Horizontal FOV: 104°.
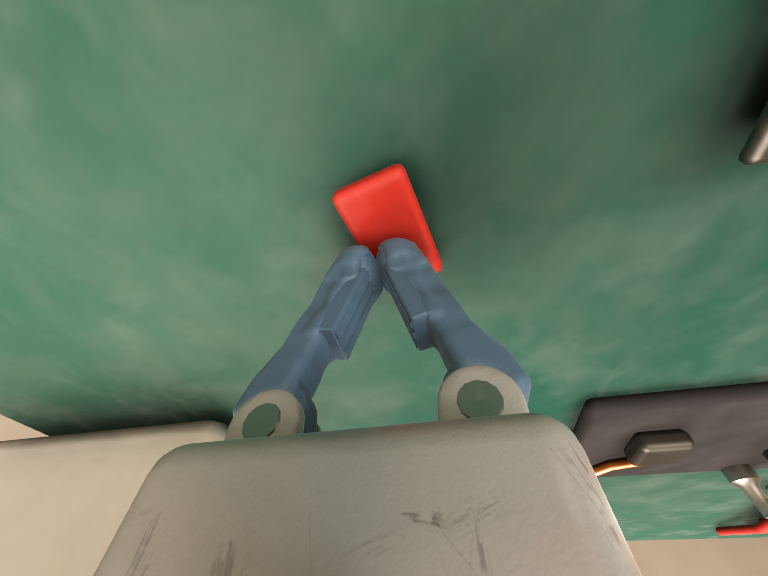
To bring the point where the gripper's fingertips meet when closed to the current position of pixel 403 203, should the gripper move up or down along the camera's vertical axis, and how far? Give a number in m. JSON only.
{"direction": "up", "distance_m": 0.019}

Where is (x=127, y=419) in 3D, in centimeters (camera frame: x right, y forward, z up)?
(-20.2, 23.7, -10.4)

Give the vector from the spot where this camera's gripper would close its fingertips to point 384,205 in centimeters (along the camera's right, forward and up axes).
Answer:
(0.2, -1.6, 1.9)

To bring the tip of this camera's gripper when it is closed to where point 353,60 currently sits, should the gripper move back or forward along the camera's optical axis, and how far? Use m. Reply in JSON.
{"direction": "back", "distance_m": 0.037}

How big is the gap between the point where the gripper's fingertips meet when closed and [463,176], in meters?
0.045

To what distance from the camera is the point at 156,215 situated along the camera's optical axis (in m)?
0.119

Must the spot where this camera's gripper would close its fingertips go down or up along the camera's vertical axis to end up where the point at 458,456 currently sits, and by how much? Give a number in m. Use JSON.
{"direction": "down", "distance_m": 0.034}

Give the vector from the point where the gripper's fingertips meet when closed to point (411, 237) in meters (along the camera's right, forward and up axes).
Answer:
(0.012, -0.008, 0.009)

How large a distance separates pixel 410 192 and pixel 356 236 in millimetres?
26

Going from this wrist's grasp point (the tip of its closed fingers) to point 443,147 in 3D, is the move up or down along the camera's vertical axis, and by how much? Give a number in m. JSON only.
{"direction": "up", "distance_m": 0.037}

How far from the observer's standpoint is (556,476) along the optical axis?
38 mm

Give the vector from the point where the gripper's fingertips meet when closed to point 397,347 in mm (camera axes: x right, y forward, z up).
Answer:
(9, 50, -44)

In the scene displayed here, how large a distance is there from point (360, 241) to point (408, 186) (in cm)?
2.8

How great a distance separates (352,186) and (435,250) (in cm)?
4.1

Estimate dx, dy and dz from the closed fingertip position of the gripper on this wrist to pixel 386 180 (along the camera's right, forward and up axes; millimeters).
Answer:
(2, -22, 26)

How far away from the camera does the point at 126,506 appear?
181mm

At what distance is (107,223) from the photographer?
0.121 meters

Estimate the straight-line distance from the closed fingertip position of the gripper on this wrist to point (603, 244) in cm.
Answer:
9.3

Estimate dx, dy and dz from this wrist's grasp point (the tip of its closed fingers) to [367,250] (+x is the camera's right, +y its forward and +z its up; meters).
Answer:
(-0.005, -0.011, 0.004)

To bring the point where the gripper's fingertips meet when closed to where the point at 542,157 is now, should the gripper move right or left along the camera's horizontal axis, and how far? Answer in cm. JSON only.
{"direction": "right", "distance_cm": 5.6}
